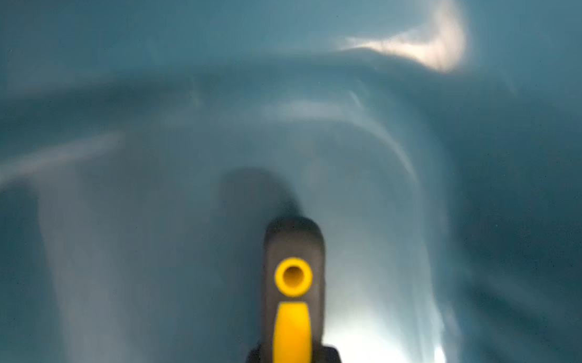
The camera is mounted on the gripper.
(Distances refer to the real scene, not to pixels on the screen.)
Measure how far point x=319, y=204 and point x=264, y=184 are from each other. Tell me briefly. They're about 16 millimeters apart.
Is distance camera to point x=264, y=184 smaller than 50 millimeters? Return a boolean. False
What's the depth of point x=458, y=358 in this frame? Tell me briefly. Roughly 106 millimeters.
